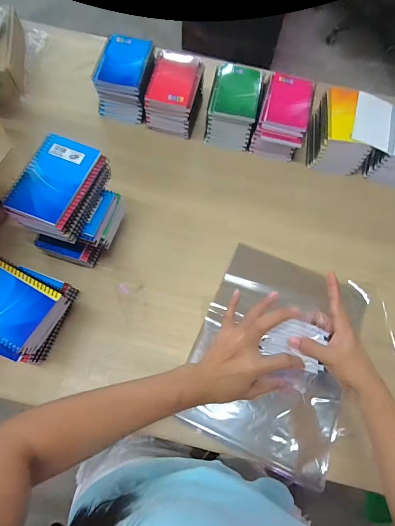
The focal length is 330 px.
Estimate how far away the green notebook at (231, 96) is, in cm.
65.0
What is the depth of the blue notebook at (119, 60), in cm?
65.0
